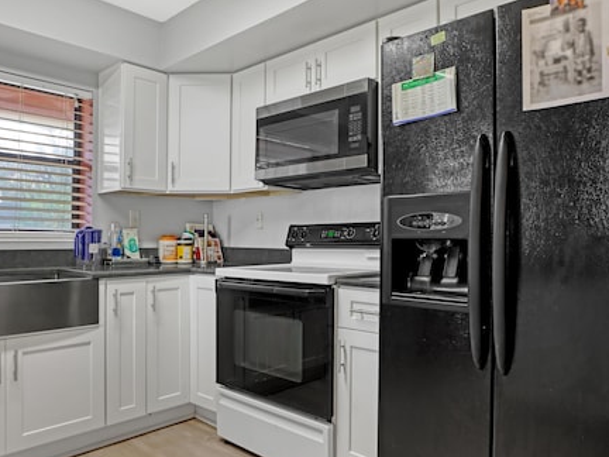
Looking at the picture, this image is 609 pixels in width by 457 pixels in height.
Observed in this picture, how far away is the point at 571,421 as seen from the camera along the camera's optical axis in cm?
125

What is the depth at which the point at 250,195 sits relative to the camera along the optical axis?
3279 millimetres

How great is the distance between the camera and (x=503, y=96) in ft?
4.59

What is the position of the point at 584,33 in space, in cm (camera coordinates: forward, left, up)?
(125, -68, 47)

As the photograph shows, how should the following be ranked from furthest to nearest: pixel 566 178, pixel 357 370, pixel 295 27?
pixel 295 27 > pixel 357 370 > pixel 566 178

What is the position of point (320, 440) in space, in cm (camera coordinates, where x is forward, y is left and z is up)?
(218, -7, -92)

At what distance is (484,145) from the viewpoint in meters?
1.42

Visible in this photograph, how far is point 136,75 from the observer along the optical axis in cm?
307

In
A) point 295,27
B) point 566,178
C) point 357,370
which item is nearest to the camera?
point 566,178

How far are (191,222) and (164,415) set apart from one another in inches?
53.9

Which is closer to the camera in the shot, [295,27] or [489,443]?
[489,443]

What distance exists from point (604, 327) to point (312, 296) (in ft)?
3.95

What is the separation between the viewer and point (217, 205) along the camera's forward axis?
3.65m

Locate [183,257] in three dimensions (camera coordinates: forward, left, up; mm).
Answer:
(3355, 818, -195)

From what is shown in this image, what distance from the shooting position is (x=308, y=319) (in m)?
2.25

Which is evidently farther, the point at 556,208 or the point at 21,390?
the point at 21,390

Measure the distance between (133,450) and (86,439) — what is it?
0.25 metres

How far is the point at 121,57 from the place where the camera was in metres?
2.98

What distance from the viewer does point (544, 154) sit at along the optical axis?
4.29 ft

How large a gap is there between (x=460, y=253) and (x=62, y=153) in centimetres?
260

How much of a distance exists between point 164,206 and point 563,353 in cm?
282

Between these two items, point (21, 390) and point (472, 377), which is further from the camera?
point (21, 390)

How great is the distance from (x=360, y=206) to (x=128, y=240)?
1570 mm
